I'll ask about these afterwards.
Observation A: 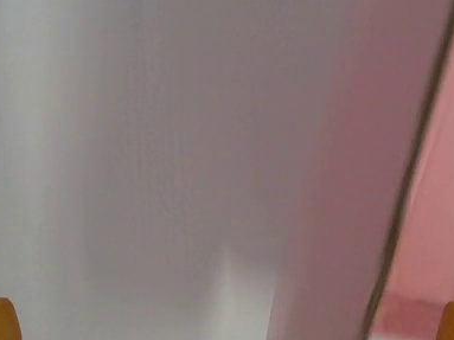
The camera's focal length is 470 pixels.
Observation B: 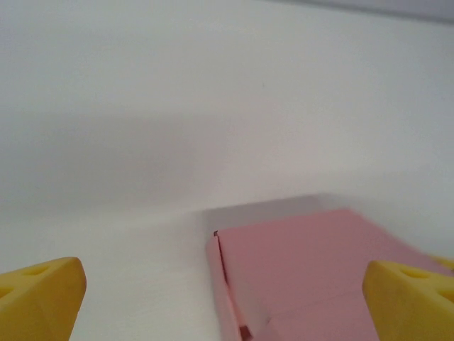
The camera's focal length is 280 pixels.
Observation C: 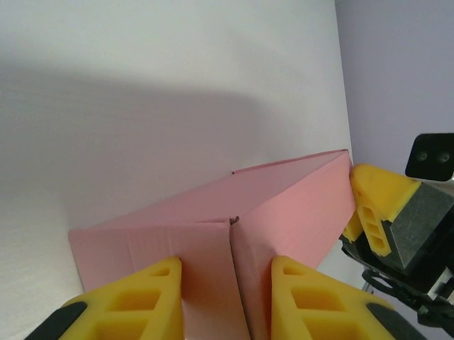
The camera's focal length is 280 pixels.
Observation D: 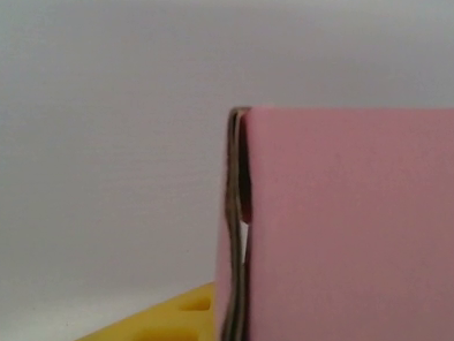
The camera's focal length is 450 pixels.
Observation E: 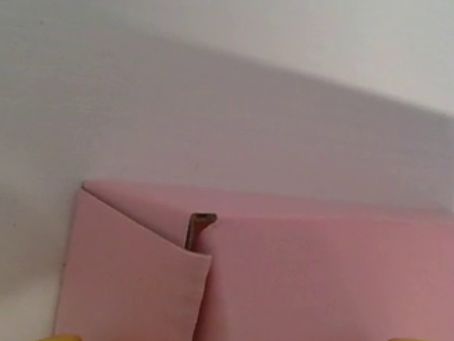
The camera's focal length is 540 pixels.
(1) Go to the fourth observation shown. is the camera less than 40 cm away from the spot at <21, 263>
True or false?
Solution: true
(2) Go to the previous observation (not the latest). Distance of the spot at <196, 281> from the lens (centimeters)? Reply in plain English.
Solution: 20.3 cm from the camera.
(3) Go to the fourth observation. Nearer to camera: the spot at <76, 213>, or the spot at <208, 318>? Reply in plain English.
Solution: The spot at <208, 318>, it seems.
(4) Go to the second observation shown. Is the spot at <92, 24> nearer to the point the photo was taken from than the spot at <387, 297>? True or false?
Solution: false
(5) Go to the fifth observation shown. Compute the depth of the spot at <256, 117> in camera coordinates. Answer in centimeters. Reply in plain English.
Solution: Somewhere near 13.7 cm.
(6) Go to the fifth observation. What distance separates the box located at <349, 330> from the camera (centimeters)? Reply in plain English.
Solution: It's roughly 9.2 cm from the lens.
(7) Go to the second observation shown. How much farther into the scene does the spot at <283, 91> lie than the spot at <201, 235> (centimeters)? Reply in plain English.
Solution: By about 10.1 cm.
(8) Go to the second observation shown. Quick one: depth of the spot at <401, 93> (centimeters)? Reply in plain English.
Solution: Around 44.4 cm.
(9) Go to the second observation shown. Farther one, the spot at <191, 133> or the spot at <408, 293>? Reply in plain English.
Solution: My answer is the spot at <191, 133>.
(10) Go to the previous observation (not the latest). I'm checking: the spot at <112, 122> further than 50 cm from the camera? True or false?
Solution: false
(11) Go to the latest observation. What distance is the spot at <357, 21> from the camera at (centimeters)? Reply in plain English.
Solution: Close to 15.1 cm.
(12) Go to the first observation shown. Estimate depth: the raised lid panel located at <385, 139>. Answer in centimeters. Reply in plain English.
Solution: 22.1 cm from the camera.
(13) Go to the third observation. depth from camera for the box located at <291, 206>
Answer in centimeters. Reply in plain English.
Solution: Estimated at 10.4 cm.
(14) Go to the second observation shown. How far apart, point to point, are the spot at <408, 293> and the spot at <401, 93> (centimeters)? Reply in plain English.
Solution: My estimate is 46.6 cm.
